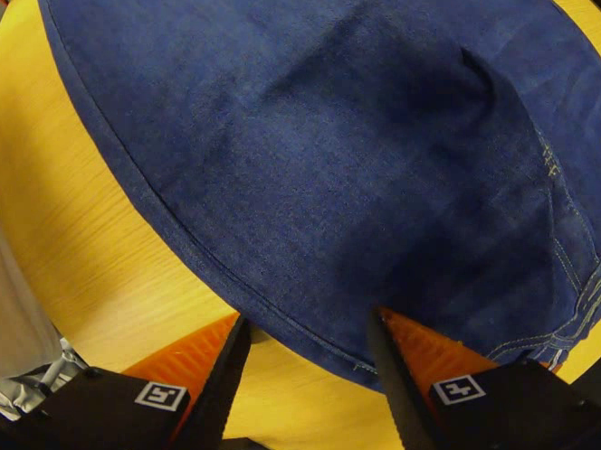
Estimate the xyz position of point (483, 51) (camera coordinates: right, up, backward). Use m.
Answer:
(0.107, 0.110, -0.113)

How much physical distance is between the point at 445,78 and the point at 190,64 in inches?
5.34

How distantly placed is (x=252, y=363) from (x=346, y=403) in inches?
2.65

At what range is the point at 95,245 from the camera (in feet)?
0.480

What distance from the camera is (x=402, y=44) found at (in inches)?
4.49

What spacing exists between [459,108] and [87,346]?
12.00 inches

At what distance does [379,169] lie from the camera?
0.128 meters

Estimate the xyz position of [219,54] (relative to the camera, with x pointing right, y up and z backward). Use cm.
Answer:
(-4.4, 10.0, -12.3)

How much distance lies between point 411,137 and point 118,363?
0.252 metres

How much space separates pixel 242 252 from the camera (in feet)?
0.442

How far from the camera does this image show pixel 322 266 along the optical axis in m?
0.134

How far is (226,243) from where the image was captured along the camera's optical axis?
0.442 ft

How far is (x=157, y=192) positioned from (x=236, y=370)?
10.5cm

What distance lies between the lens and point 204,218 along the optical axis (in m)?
0.134

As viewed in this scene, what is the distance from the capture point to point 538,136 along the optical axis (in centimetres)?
11.4

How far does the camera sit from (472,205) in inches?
5.00

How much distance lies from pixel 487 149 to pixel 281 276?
0.412 ft

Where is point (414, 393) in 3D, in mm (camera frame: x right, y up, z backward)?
(37, -65, -75)
